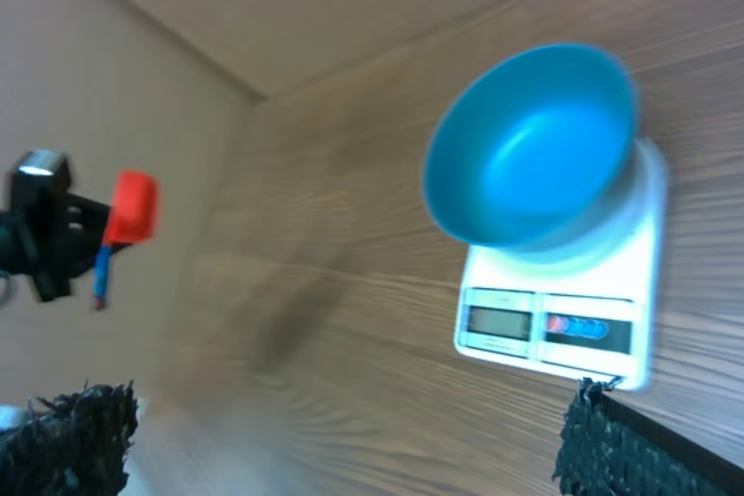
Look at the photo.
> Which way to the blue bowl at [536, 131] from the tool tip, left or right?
right
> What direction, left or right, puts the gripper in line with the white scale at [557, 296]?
right
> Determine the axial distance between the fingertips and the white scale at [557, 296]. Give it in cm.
23.4 centimetres
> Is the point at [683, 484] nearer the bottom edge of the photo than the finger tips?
yes
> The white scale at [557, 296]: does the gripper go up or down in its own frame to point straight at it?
down
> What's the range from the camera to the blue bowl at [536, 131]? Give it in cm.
39.3 centimetres
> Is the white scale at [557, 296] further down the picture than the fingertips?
no
